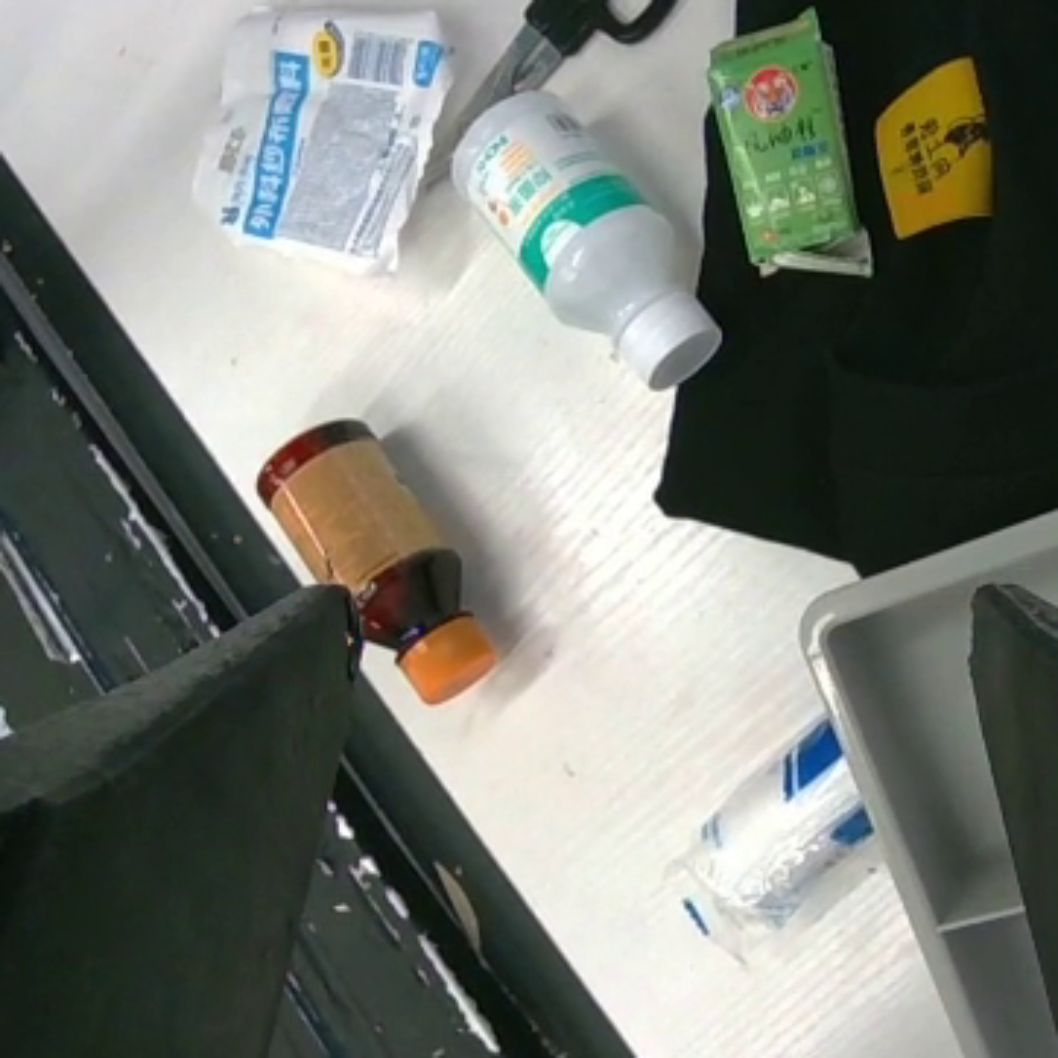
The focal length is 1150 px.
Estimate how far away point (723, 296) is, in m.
0.36
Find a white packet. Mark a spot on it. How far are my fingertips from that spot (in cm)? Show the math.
Where the fingertips would meet: pixel (660, 606), depth ≈ 14.9 cm
White packet: pixel (314, 153), depth ≈ 41.3 cm
Forward = object depth - fingertip depth = 41.3 - 14.9 = 26.4 cm
Right of the fingertips ≈ -12.9 cm
Down from the fingertips ≈ -13.4 cm
Total distance = √(forward² + right² + down²) = √(26.4² + (-12.9)² + (-13.4)²) = 32.3 cm
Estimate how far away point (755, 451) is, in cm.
35.0
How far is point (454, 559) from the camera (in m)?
0.39
